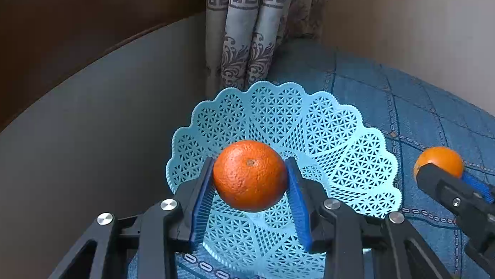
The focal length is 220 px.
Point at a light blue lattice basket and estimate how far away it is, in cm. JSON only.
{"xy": [337, 152], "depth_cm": 23.7}
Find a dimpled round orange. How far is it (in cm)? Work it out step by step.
Position in the image: (250, 173)
Endpoints: (215, 184), (285, 168)
Apparent size = √((285 − 215)² + (184 − 168)²) = 72 px
True size ≈ 3.5 cm
Depth = focal length × true size / apparent size = 220 × 3.5 / 72 = 10.7 cm
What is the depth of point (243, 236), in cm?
16.5
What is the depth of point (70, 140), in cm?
16.7
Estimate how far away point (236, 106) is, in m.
0.248
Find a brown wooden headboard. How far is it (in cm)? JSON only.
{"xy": [78, 9], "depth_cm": 13.7}
